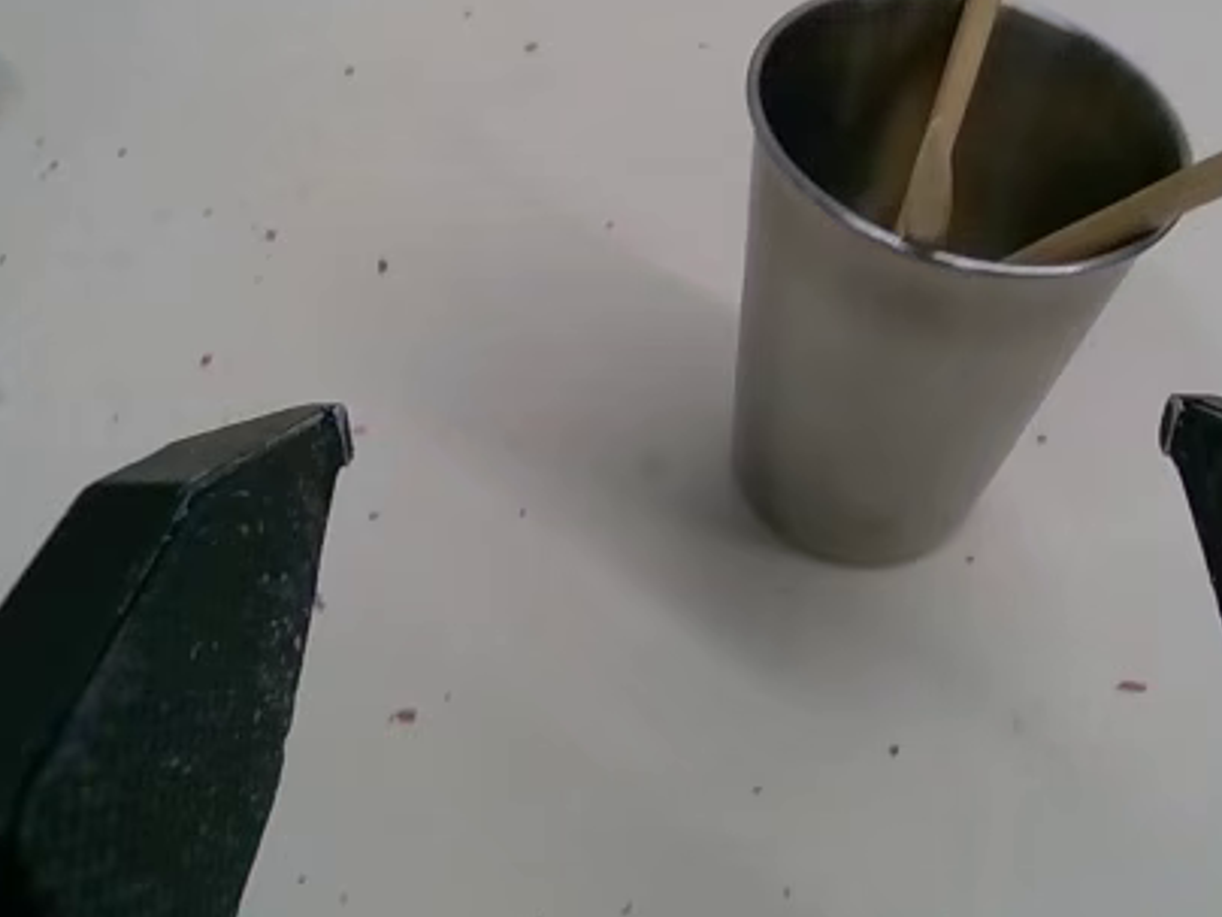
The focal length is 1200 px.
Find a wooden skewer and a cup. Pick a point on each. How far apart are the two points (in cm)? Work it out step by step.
Wooden skewer: pixel (975, 4), depth ≈ 18.2 cm
Cup: pixel (936, 276), depth ≈ 16.1 cm
Offset across the image ≈ 4.4 cm
Depth offset = 18.2 - 16.1 = 2.1 cm
Total distance = √(offset across the image² + depth offset²) = √(4.4² + 2.1²) = 4.9 cm
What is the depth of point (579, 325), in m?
0.253
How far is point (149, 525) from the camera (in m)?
0.072
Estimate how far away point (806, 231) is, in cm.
16.7
